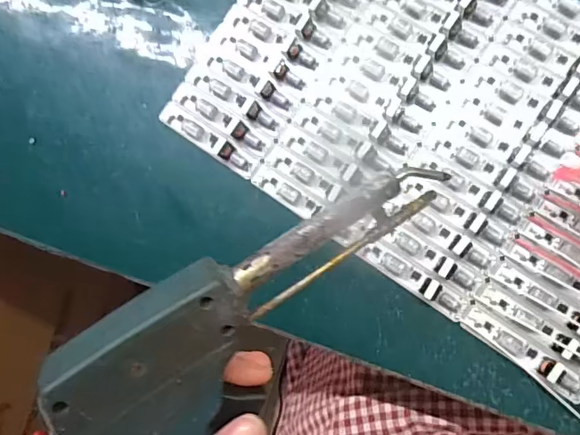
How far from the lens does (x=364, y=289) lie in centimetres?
29.9

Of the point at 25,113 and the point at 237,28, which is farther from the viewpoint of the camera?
the point at 25,113

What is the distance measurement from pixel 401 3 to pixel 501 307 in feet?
0.625

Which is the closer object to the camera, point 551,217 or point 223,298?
point 223,298

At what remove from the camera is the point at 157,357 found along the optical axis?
198mm

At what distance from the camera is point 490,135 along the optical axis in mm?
284

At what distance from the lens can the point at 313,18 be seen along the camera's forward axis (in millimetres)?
317

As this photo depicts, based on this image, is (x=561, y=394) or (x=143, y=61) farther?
(x=143, y=61)

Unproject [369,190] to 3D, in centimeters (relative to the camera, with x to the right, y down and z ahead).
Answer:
(3.4, -1.2, 21.7)

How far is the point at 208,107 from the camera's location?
326mm

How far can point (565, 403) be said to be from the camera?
0.870 ft

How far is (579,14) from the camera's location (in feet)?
0.931

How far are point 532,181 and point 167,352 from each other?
0.215 metres

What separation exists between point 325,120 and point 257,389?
0.163 meters

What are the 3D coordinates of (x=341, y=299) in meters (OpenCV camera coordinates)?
(0.031, 0.049, 0.302)

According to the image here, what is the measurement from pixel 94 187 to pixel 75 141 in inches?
1.38

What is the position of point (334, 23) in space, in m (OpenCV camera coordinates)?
(0.028, -0.119, 0.315)

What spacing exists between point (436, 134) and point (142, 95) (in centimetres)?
19.2

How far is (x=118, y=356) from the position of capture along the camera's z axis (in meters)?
0.192

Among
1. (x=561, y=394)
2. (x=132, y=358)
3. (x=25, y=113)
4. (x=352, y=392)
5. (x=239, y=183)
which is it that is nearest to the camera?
(x=132, y=358)

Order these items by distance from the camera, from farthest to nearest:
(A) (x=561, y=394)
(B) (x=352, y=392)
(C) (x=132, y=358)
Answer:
(B) (x=352, y=392)
(A) (x=561, y=394)
(C) (x=132, y=358)

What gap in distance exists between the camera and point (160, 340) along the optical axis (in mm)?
195

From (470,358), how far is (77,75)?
1.030 ft
